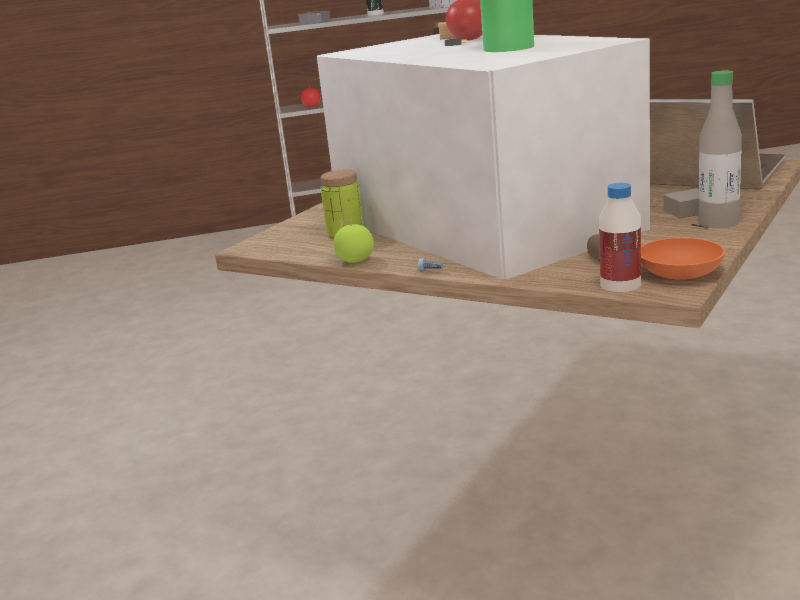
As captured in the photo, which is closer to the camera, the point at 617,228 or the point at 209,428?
the point at 617,228

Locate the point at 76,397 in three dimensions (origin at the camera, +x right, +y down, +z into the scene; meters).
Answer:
(-0.906, 0.273, 2.586)

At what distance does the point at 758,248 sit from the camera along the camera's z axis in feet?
10.277

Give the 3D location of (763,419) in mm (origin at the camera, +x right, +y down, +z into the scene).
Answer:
(828, 272, 2103)

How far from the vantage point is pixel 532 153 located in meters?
1.273

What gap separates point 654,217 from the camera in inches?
59.03

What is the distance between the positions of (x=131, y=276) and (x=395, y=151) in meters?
2.337

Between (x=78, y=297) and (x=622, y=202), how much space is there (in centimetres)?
263.9

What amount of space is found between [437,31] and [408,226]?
6.465 ft

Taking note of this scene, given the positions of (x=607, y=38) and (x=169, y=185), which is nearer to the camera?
(x=607, y=38)

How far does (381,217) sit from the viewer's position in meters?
1.545

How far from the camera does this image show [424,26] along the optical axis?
152.28 inches

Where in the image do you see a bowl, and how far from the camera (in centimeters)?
[681,256], 129.3 centimeters

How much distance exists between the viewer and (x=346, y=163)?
1.594 metres

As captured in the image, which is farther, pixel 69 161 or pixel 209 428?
pixel 69 161

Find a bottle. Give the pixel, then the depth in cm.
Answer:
(720,158), 137.6 cm

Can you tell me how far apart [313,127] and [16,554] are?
7.912ft

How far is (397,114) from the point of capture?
55.67 inches

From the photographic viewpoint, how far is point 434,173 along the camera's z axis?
54.13 inches
